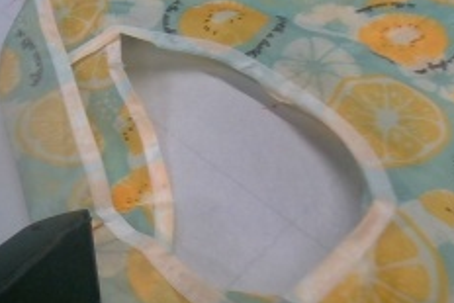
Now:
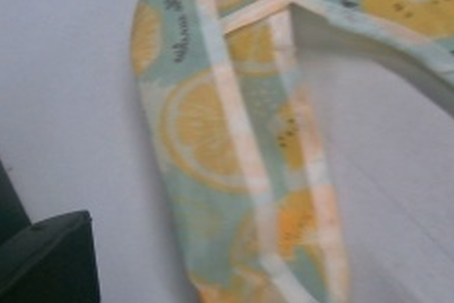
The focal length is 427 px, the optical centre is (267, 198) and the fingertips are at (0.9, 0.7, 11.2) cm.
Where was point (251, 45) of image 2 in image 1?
[93, 68]
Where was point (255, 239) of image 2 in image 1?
[90, 196]
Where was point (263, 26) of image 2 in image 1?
[101, 53]
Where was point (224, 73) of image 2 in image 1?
[68, 88]
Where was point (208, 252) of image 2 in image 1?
[50, 207]
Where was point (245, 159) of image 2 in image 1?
[82, 142]
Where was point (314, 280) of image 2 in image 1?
[144, 223]
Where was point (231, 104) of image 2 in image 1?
[74, 108]
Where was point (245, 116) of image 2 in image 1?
[84, 115]
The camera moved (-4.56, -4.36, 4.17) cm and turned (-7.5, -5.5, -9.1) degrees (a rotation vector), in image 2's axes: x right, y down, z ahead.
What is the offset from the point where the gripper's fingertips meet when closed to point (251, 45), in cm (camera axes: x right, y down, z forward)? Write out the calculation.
In image 1: (93, 68)
Lens distortion: small
Without the rotation = (93, 68) rotated by (7.5, 5.5, 9.1) degrees = (158, -14)
Disparity in x = 158 - 251 = -93 px
Pixels from centre = 158 - 267 = -109 px
Depth = (focal length * move right - pixels from centre * move ahead) / disparity = (427 * (-4.56) - (-109) * 4.17) / (-93) = (-1947.12 - (-454.53)) / (-93) = -1492.59 / (-93) = 16.0 cm
Right of the camera = (x - centre x) * depth / focal length = (251 - 267) * 16.0 / 427 = -0.6 cm
Down from the camera = (y - centre y) * depth / focal length = (45 - 198) * 16.0 / 427 = -5.7 cm
Offset = (right, down, depth) - fingertips = (-0.6, -5.7, 16.0) - (0.9, 0.7, 11.2) = (-1.5, -6.4, 4.8) cm
If I closed now, would that point be between the fingertips? no
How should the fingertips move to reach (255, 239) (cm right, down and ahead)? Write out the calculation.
In image 1: (90, 196)
Lens distortion: small
Without the rotation = (90, 196) rotated by (7.5, 5.5, 9.1) degrees = (141, 117)
Disparity in y = 117 - 239 = -122 px
Pixels from centre = 117 - 198 = -81 px
Depth = (focal length * move down - pixels from centre * move ahead) / disparity = (427 * (-4.36) - (-81) * 4.17) / (-122) = (-1861.72 - (-337.77)) / (-122) = -1523.95 / (-122) = 12.5 cm
Right of the camera = (x - centre x) * depth / focal length = (255 - 267) * 12.5 / 427 = -0.4 cm
Down from the camera = (y - centre y) * depth / focal length = (239 - 198) * 12.5 / 427 = 1.2 cm
Offset = (right, down, depth) - fingertips = (-0.4, 1.2, 12.5) - (0.9, 0.7, 11.2) = (-1.3, 0.5, 1.3) cm
If I closed now, would that point be between the fingertips? maybe
